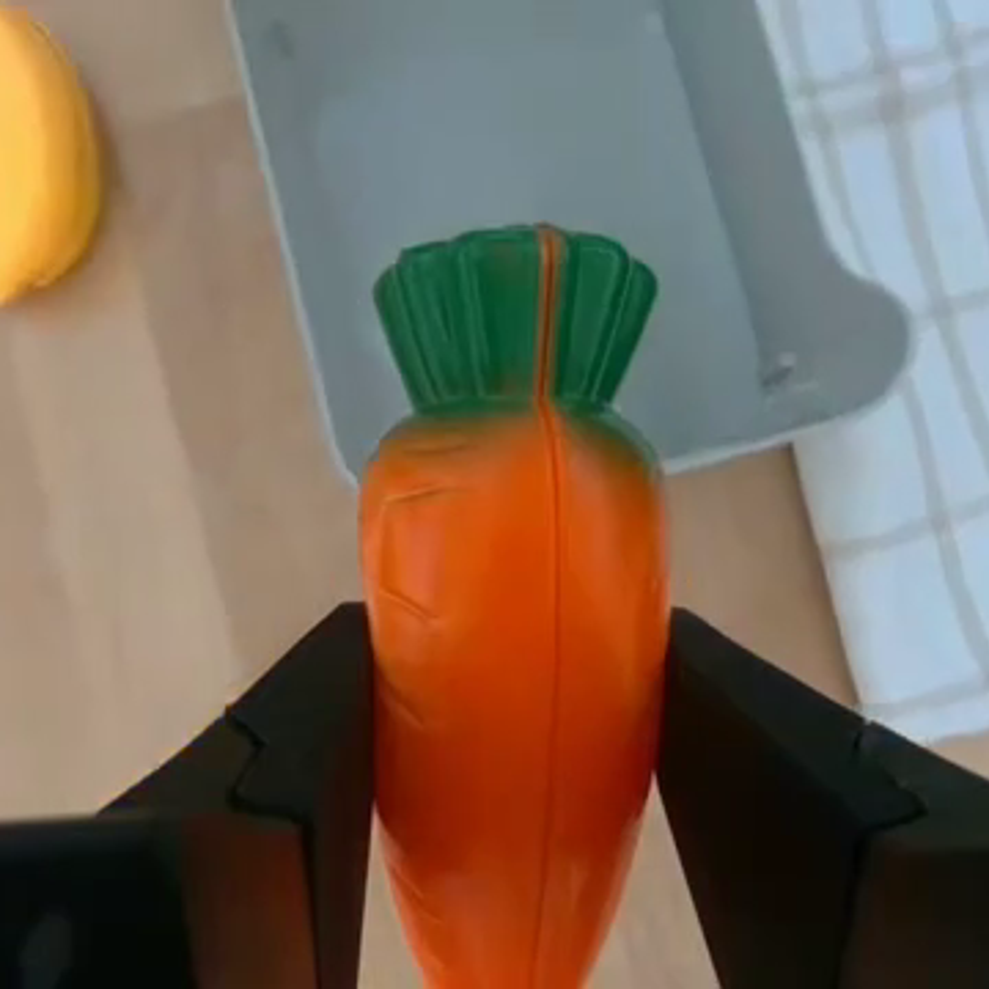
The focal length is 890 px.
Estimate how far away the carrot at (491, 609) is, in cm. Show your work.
Physical size ≈ 3.0 cm
Endpoints: (371, 614), (665, 603)
Size in pixels = √((665 - 371)² + (614 - 603)²) = 294 px
Distance = focal length · physical size / size in pixels = 890 · 3.0 / 294 = 9.1 cm
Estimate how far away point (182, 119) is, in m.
0.290
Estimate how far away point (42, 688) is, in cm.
27.6
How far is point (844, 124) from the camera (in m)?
0.269
